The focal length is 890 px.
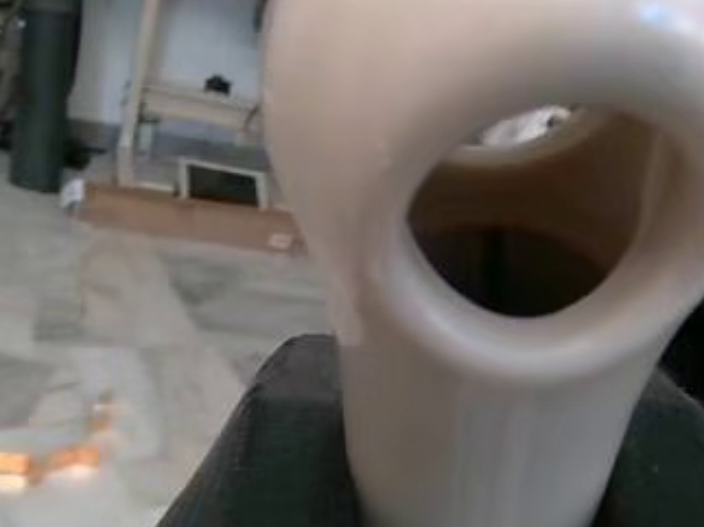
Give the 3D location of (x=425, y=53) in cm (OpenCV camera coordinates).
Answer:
(0.5, -1.3, 5.7)

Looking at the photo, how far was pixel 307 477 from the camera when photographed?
0.067 metres

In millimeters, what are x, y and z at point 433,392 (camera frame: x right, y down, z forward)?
(5, 8, 58)

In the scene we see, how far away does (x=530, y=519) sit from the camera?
63 mm

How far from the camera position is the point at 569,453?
6.0cm

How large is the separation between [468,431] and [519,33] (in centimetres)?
2.6

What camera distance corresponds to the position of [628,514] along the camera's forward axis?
0.208ft

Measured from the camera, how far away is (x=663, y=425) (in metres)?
0.071

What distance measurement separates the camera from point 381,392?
0.197 feet

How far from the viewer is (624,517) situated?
0.064 meters

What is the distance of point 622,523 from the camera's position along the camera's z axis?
0.208ft

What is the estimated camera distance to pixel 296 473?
0.067 metres

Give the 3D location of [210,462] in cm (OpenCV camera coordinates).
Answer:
(-1.1, 1.6, 7.1)

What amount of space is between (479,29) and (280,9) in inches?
0.66
